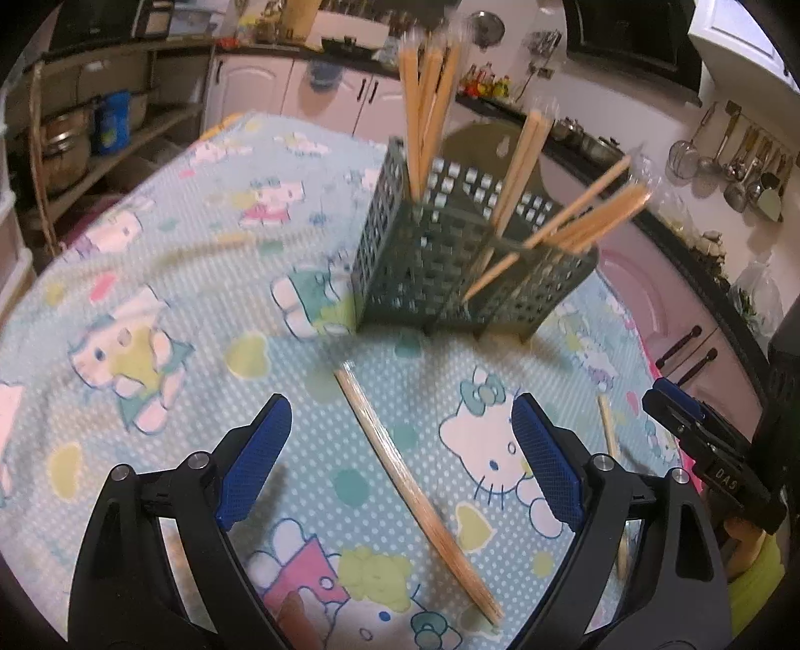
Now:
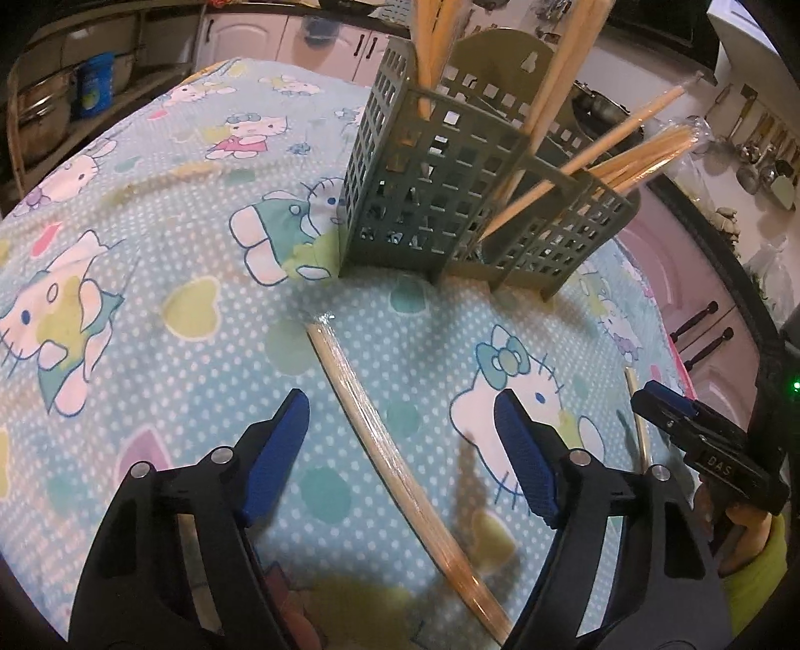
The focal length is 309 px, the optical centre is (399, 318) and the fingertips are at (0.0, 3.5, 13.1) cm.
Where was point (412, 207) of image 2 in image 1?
[410, 282]
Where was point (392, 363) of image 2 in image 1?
[396, 396]
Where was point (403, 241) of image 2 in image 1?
[404, 306]
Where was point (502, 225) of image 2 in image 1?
[480, 289]
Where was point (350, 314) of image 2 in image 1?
[365, 361]
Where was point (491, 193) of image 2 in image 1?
[468, 268]
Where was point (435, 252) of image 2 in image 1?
[428, 313]
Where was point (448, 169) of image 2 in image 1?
[435, 254]
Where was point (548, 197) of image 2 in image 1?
[515, 266]
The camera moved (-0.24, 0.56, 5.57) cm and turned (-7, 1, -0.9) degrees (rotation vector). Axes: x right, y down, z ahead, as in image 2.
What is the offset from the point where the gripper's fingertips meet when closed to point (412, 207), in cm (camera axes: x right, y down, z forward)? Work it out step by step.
In image 1: (410, 282)
Lens distortion: too large to triangulate
Estimated depth: about 14.3 cm
Right of the camera: about 0.6 cm
Down from the camera: about -5.4 cm
From the fingertips = (right, down, depth) - fingertips = (0.6, -5.4, 14.3) - (0.0, 3.5, 13.1) = (0.6, -8.9, 1.2) cm
Would closing now pinch that exact spot? no
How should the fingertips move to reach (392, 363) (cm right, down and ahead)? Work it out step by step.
In image 1: (396, 396)
Lens distortion: small
With the camera's turn undone = (396, 396) rotated by (7, -1, 0.9) degrees = (390, 357)
Parallax in y = 357 - 363 = -6 px, too small to triangulate
Estimated depth: about 14.2 cm
Right of the camera = (x - centre x) * depth / focal length = (392 - 399) * 14.2 / 309 = -0.3 cm
Down from the camera = (y - centre y) * depth / focal length = (363 - 318) * 14.2 / 309 = 2.1 cm
From the fingertips = (right, down, depth) - fingertips = (-0.3, 2.1, 14.2) - (0.0, 3.5, 13.1) = (-0.3, -1.4, 1.1) cm
Would closing now pinch that exact spot? maybe
